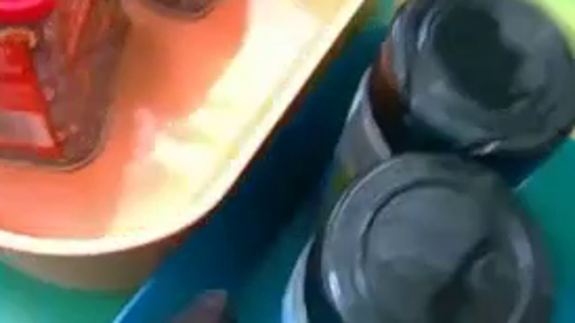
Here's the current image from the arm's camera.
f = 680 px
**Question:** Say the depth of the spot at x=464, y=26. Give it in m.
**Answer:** approximately 0.134 meters

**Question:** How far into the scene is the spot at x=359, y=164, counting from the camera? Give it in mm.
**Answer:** approximately 146 millimeters

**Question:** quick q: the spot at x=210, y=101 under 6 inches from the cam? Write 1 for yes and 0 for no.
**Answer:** 0

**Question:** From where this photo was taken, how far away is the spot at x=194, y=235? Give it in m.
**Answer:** approximately 0.150 meters

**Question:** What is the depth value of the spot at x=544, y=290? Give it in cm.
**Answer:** approximately 11.1 centimeters

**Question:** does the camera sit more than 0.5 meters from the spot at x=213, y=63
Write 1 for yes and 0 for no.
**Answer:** 0

